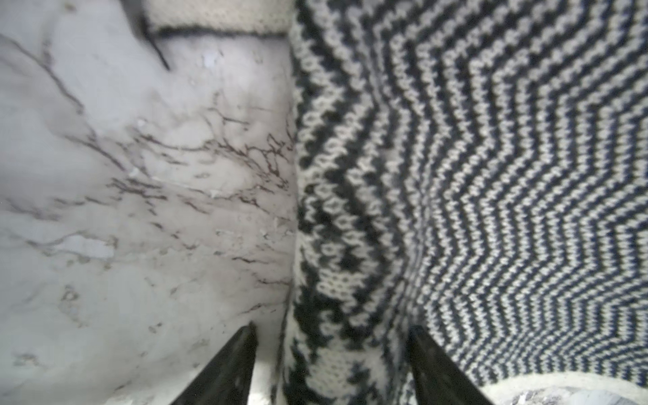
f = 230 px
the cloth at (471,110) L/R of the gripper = Right
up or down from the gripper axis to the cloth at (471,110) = Up
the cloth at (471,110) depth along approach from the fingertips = 0.023 m
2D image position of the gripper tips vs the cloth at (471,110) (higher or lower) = Lower
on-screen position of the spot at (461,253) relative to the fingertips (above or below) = Above
